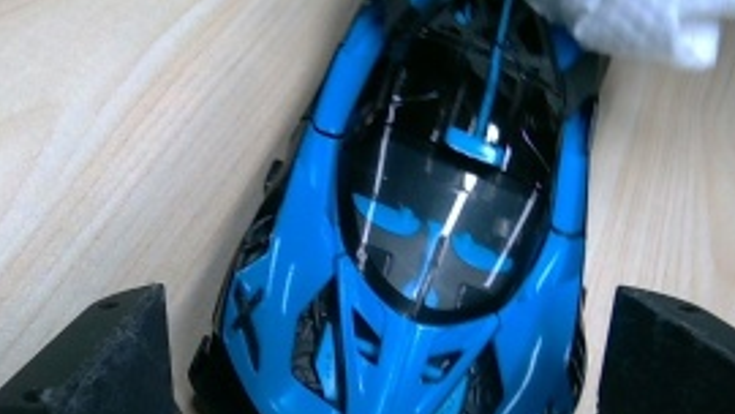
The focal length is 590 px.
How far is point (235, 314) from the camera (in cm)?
10.1
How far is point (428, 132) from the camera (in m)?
0.102
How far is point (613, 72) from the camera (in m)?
0.184
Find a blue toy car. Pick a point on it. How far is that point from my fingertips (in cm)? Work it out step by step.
Where the fingertips would meet: at (385, 320), depth ≈ 11.4 cm
Blue toy car: at (387, 366), depth ≈ 10.0 cm
Forward = object depth - fingertip depth = 10.0 - 11.4 = -1.4 cm
Right of the fingertips ≈ -0.1 cm
Down from the fingertips ≈ 0.7 cm
Distance = √(forward² + right² + down²) = √((-1.4)² + (-0.1)² + 0.7²) = 1.6 cm
